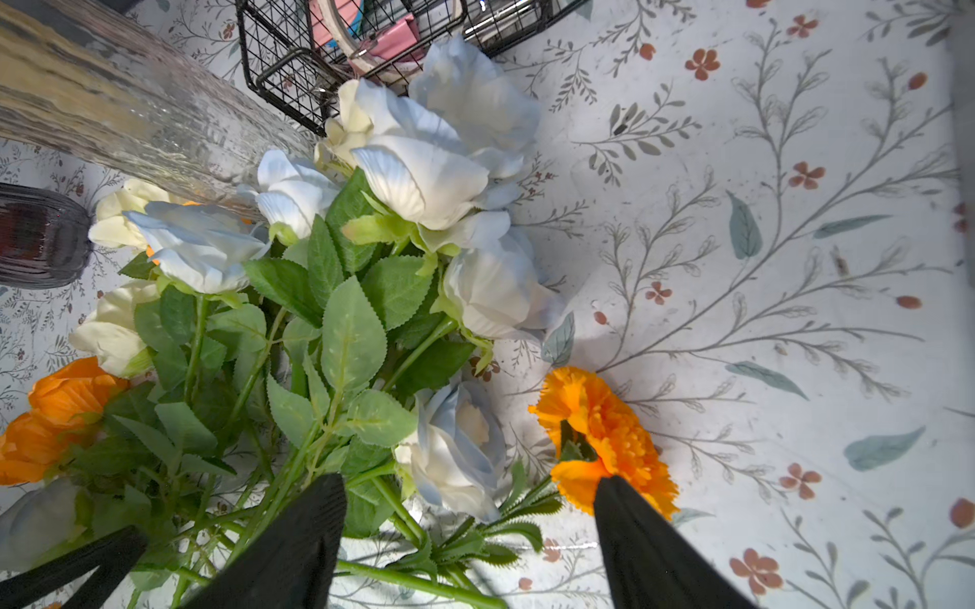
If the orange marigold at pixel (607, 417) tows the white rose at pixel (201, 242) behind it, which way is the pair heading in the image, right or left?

Right.

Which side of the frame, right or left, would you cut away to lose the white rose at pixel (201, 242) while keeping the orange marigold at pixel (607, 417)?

Left.

